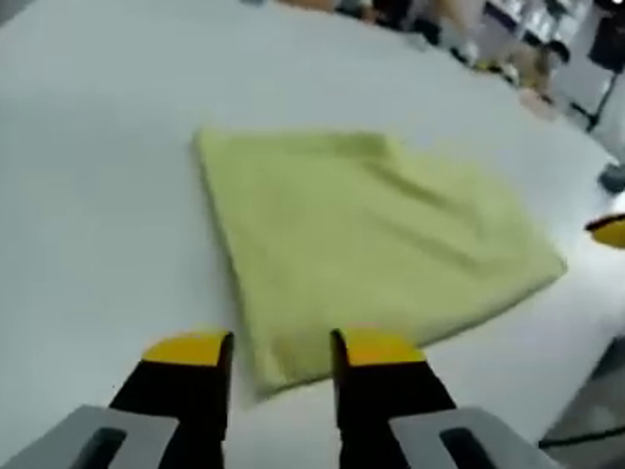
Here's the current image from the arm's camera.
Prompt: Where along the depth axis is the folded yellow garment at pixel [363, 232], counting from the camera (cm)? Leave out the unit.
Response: 27.4

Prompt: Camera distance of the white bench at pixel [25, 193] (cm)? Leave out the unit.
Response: 18.1

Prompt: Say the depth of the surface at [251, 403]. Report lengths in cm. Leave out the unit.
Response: 15.8

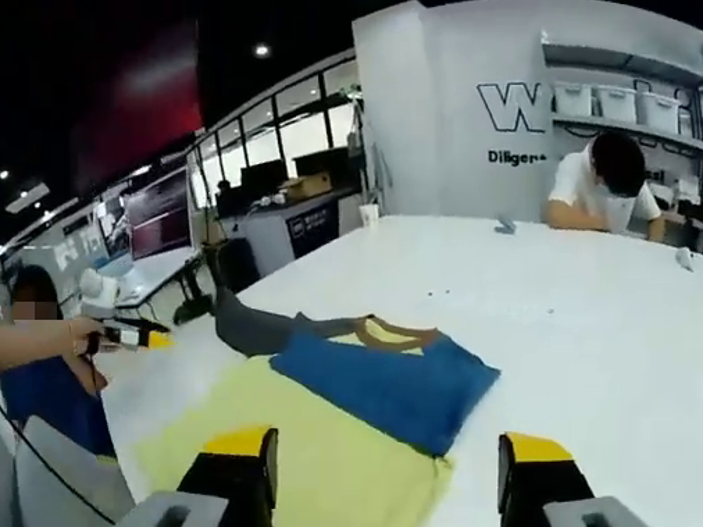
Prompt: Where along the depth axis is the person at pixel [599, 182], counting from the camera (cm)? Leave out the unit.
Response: 74.4

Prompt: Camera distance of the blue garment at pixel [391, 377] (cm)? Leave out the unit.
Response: 35.3

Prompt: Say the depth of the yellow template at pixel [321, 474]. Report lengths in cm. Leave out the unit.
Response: 24.0

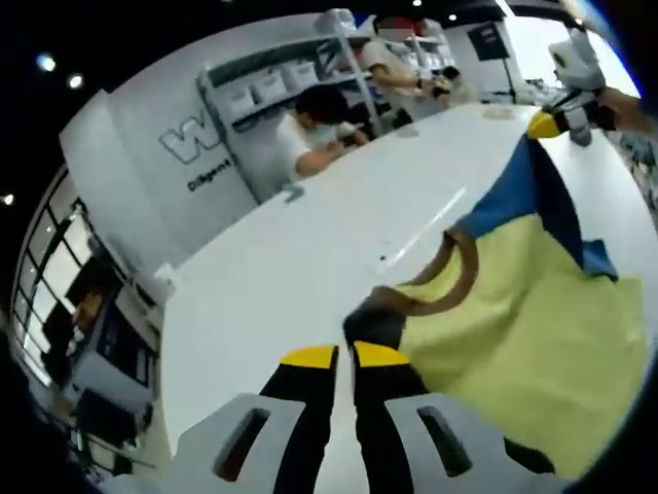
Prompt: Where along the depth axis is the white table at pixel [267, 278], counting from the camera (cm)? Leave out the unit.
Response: 41.2

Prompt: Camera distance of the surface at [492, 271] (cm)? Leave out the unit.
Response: 16.5

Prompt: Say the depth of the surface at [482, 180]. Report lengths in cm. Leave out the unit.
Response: 39.8

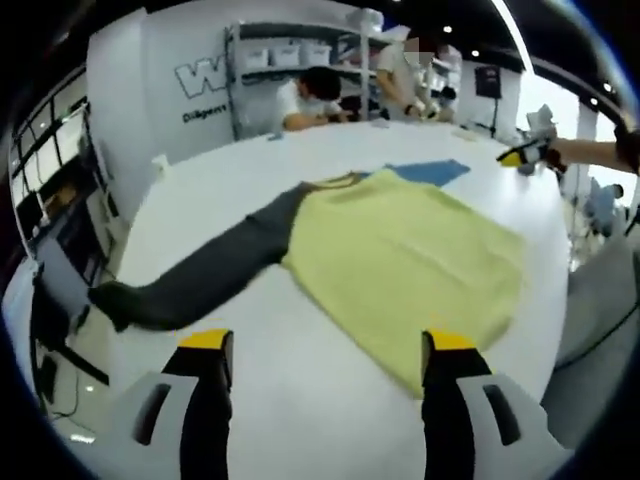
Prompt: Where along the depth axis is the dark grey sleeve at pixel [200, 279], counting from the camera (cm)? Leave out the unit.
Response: 23.1

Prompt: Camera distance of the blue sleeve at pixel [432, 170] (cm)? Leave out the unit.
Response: 52.0

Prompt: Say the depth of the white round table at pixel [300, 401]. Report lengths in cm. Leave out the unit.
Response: 13.8

